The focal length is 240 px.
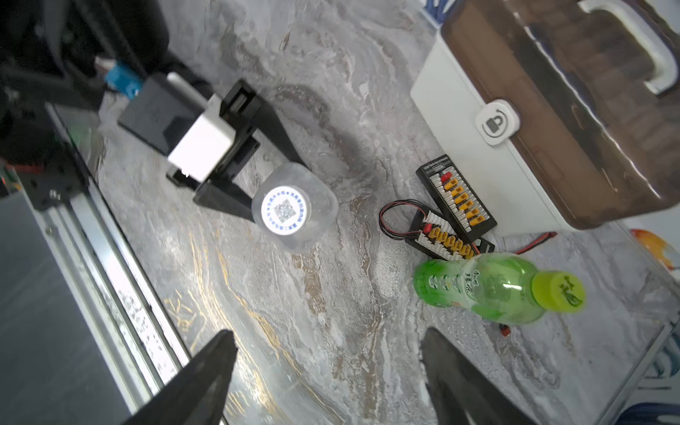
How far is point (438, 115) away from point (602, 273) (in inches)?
16.05

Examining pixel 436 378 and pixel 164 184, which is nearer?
pixel 436 378

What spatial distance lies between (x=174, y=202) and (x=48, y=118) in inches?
9.73

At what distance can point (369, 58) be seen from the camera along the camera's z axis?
0.499 metres

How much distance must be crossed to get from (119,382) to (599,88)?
26.37 inches

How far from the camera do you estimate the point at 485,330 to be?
39.1cm

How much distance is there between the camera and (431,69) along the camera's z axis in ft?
1.310

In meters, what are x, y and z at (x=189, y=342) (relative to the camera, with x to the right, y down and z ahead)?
(-0.203, 0.181, 0.344)

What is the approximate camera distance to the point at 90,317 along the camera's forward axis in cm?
33.6

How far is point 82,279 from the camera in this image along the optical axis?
346 millimetres

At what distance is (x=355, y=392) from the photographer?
34.9 centimetres

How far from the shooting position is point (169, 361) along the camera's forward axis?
0.336 m

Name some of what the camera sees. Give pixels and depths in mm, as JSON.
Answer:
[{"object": "QR code", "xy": [285, 210], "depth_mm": 151}]

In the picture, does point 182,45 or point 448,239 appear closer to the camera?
point 448,239

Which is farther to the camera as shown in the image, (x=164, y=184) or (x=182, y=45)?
(x=182, y=45)

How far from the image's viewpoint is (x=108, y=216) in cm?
37.3

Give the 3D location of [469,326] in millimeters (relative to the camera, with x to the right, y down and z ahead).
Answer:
(229, 181, 390)

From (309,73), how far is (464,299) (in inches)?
17.56
